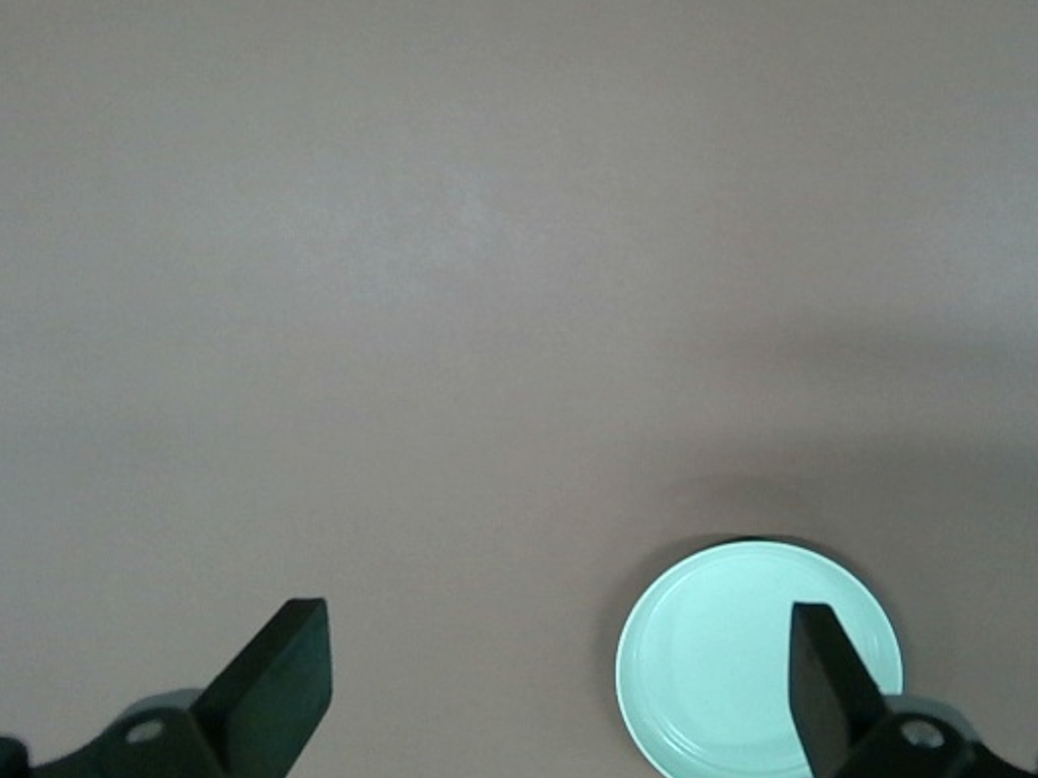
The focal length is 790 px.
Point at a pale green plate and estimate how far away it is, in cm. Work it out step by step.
Position in the image: (703, 663)
Edge pixels: (650, 761), (845, 571)
Apparent size = sqrt((845 - 650)**2 + (761 - 571)**2) = 272 px
Actual size ~ 18.7 cm
Distance from the camera = focal length * actual size / apparent size = 790 * 18.7 / 272 = 54.3 cm
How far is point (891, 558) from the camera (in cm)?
53.9
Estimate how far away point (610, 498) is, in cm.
54.6
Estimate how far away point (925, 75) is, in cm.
51.1
